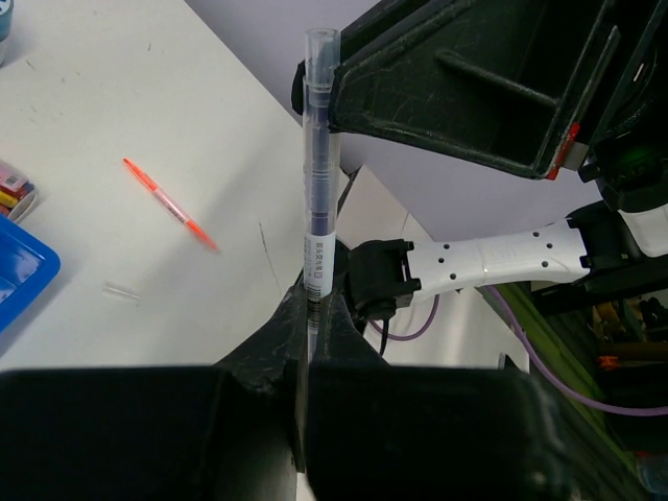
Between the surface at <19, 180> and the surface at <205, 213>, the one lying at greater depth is the surface at <205, 213>.
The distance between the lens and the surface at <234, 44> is 66.0 centimeters.
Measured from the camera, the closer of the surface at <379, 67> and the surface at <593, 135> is the surface at <379, 67>.
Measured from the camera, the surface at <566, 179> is 64.9 centimeters away.
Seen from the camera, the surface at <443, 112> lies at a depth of 11.8 centimeters.
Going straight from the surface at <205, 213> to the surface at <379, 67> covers 42.4 centimeters.
